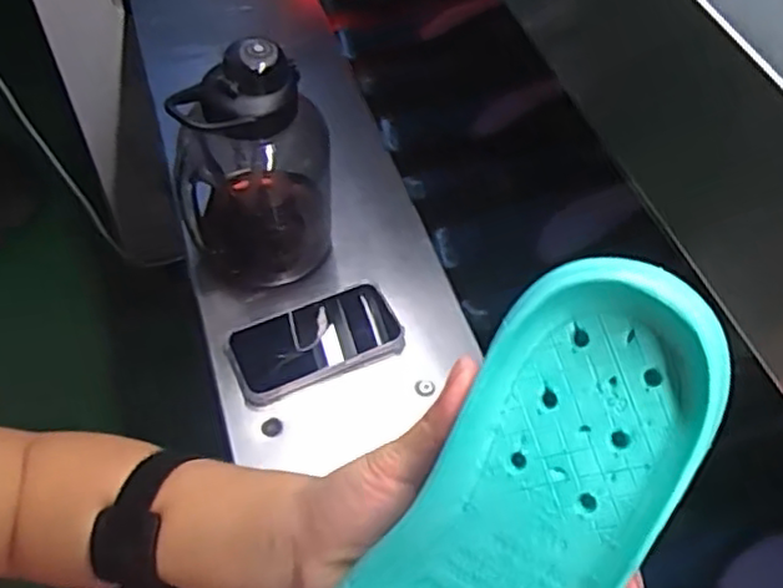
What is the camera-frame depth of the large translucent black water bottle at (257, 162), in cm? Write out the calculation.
Edges: (240, 38), (271, 287)
Actual size parallel to the image plane ≈ 22.1 cm
Apparent size = √((271 - 240)² + (287 - 38)²) = 251 px
Focal length ≈ 750 px
Depth = focal length · actual size / apparent size = 750 · 22.1 / 251 = 66.0 cm
